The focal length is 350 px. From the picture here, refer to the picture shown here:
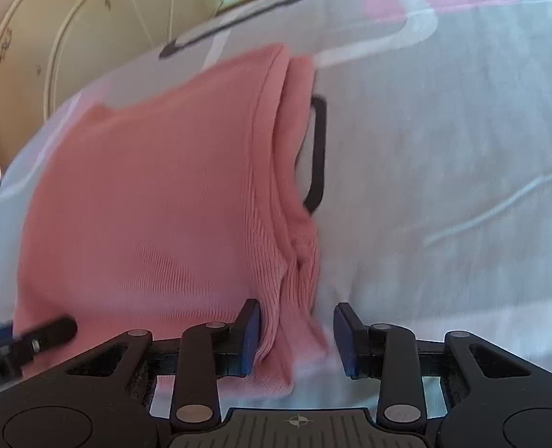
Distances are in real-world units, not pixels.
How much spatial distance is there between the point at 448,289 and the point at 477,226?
0.112ft

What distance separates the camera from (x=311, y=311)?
0.166 metres

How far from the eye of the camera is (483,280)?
132 mm

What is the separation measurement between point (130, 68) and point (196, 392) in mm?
571

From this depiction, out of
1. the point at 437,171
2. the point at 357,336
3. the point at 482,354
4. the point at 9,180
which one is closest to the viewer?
the point at 482,354

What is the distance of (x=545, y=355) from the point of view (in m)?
0.102

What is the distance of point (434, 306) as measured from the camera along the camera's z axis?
0.452 feet

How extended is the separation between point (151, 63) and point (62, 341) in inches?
17.11

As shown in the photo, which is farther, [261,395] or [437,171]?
[437,171]

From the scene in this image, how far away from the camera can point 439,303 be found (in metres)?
0.137

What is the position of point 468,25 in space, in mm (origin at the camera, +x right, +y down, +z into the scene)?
(152, -160, 219)

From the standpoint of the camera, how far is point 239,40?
370 millimetres

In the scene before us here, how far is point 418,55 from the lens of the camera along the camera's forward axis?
223 millimetres

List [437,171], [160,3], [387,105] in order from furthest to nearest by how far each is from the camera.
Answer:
[160,3] → [387,105] → [437,171]

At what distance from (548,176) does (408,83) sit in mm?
115

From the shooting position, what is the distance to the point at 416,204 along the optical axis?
0.547ft

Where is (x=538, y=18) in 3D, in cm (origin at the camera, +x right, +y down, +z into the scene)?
(21.0, -16.9, 18.9)

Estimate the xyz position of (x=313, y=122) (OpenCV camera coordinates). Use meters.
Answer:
(0.025, -0.070, 0.234)

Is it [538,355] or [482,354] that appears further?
[538,355]

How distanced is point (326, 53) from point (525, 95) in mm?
168

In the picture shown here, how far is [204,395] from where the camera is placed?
6.3 centimetres

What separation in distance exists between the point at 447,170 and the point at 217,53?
12.33 inches

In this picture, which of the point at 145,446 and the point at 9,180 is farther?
the point at 9,180
